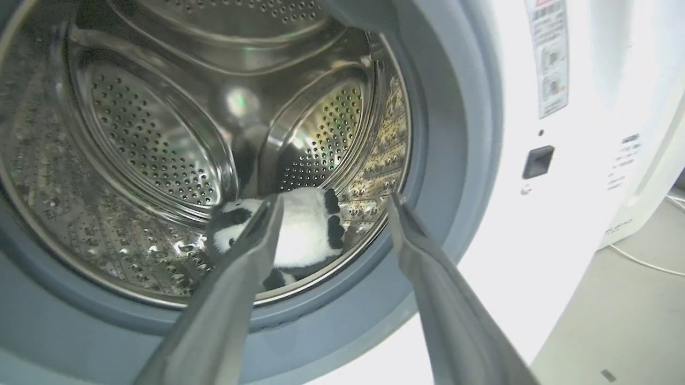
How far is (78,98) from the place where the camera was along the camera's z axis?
1.302 ft

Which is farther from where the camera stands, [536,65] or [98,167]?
[98,167]

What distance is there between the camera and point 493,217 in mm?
197

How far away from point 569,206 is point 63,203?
583 mm

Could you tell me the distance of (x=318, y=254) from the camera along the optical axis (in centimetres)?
38.3

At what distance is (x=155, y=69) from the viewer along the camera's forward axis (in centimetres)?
40.8

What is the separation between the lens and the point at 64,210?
0.34 metres

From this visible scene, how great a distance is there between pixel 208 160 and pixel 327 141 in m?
0.23

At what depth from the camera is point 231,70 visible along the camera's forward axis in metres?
0.44

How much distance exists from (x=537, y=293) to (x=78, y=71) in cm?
66.3

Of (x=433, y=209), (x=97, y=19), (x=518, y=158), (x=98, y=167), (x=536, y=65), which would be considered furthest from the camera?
(x=98, y=167)

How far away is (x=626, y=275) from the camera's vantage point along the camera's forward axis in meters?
0.60

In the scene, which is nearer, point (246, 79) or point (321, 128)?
point (246, 79)

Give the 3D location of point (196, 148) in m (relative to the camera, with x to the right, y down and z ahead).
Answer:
(-0.264, -0.072, 0.482)

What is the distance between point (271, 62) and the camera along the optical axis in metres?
0.45

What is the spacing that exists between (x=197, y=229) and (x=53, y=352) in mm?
363

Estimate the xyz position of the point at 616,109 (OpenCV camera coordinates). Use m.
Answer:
(0.176, -0.050, 0.155)
